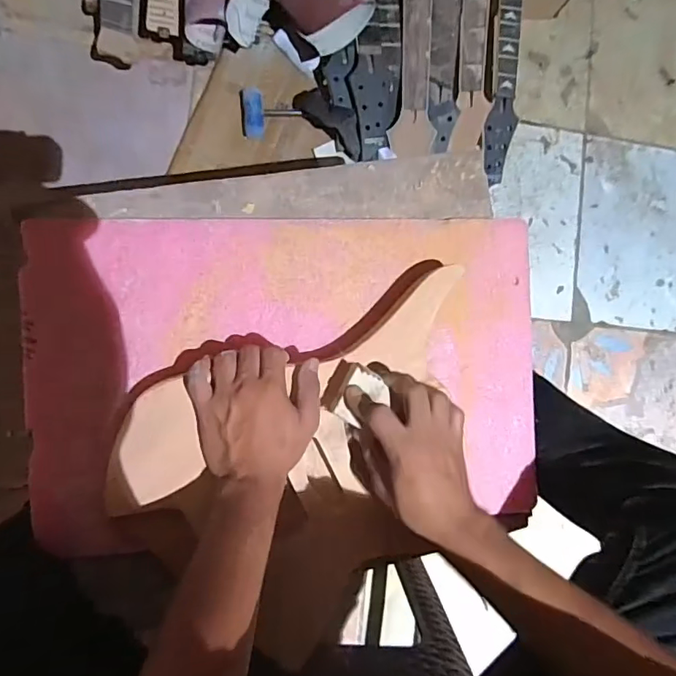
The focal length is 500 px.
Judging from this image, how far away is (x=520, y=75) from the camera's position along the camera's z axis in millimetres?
1004

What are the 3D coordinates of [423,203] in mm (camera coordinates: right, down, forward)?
(96, -153, 560)

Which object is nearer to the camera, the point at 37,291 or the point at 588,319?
the point at 37,291

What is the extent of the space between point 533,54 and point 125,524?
110.7cm

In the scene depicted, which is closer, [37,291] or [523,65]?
[37,291]

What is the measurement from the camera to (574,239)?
1.026 metres

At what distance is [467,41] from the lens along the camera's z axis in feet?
3.008

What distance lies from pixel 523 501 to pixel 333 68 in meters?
0.768

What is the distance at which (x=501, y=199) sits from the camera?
3.295 ft

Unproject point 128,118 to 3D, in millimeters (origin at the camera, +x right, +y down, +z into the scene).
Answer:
(-381, -402, 898)

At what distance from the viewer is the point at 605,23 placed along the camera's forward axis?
1.049 meters

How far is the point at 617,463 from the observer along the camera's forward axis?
48.8cm

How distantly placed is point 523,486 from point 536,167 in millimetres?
707

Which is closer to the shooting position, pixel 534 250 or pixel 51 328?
pixel 51 328

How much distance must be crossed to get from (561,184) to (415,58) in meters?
0.393

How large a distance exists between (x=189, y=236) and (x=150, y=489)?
25.0 centimetres

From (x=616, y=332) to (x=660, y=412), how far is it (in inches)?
7.79

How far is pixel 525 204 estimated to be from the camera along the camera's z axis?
1015 mm

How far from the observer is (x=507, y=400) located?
576 millimetres

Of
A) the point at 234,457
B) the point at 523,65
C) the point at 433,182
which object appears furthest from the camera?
the point at 523,65

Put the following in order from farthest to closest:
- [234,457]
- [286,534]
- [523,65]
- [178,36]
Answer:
1. [523,65]
2. [178,36]
3. [286,534]
4. [234,457]

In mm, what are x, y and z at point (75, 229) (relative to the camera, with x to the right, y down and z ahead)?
(-261, -109, 492)

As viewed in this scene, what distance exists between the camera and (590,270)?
1035 mm
